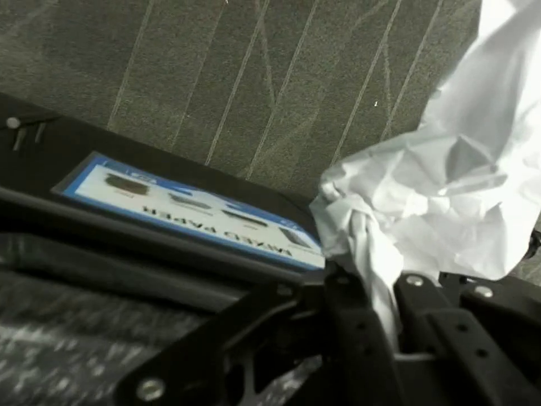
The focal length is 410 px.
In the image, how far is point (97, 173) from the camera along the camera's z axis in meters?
0.420

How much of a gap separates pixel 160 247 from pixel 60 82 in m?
0.700

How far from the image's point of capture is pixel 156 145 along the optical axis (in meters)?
0.938

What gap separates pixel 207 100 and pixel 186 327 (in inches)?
32.94

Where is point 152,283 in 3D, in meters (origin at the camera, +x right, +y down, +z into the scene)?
(-0.094, 0.065, 0.333)

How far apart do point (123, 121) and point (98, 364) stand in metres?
0.846

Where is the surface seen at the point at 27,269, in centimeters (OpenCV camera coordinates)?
(-18.4, 5.1, 31.8)

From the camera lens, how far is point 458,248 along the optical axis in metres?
0.149

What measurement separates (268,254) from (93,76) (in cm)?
69.1

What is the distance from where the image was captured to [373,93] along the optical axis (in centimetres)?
104.9

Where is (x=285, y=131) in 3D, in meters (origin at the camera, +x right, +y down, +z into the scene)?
(0.037, -0.174, 1.010)

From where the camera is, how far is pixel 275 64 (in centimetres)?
96.5

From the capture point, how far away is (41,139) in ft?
1.533

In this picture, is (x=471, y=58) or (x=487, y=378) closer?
(x=487, y=378)

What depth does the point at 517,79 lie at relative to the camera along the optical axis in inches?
5.40

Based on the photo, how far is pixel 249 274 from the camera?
341mm

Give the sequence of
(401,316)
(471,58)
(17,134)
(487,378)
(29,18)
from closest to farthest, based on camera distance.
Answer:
1. (487,378)
2. (401,316)
3. (471,58)
4. (17,134)
5. (29,18)

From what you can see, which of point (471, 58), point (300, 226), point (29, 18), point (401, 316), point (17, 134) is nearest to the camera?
point (401, 316)

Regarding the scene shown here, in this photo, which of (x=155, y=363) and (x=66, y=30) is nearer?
(x=155, y=363)

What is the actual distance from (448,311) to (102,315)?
11.5cm

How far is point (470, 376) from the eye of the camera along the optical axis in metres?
0.079

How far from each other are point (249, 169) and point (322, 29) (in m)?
0.372

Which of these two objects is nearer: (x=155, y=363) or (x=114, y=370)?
(x=155, y=363)
